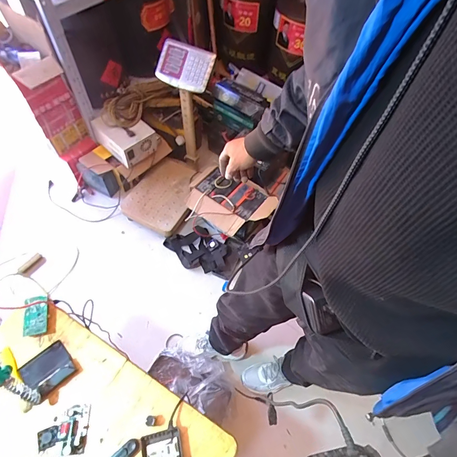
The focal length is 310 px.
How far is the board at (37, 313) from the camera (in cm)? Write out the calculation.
Endpoints: (36, 296), (34, 336)
Physical span ≈ 10.3 cm
Apparent span = √((36 − 34)² + (336 − 296)²) = 40 px
Distance from the camera = focal length × physical span / apparent span = 310 × 10.3 / 40 = 79.8 cm
